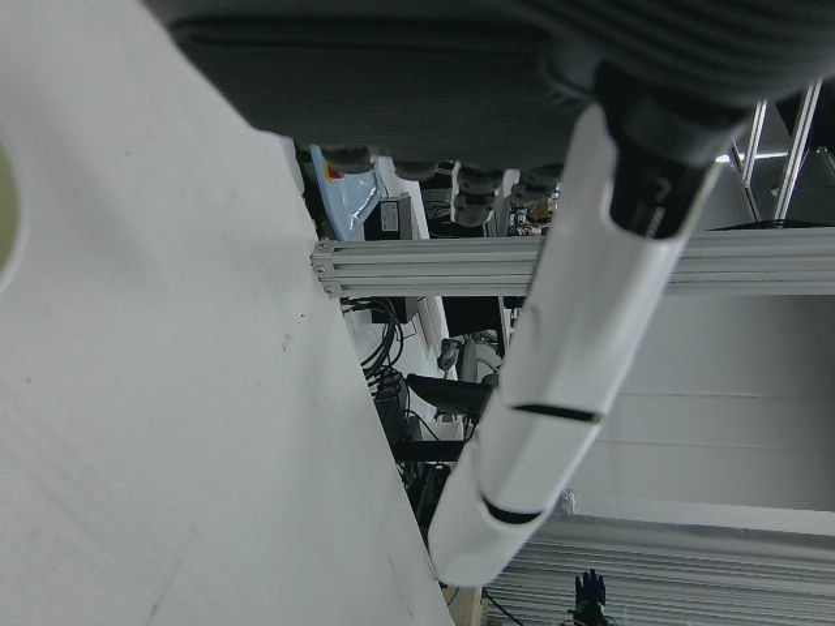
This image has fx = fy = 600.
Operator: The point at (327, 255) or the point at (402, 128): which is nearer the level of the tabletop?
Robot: the point at (327, 255)
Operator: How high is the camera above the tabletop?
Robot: 0.303 m
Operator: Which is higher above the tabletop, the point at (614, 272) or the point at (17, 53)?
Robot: the point at (614, 272)
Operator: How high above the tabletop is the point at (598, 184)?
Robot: 0.304 m
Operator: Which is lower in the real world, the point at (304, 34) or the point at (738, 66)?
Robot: the point at (304, 34)
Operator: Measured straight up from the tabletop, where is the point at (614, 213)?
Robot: 0.307 m
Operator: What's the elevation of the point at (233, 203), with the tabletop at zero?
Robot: 0.000 m
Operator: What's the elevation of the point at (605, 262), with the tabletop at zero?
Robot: 0.306 m
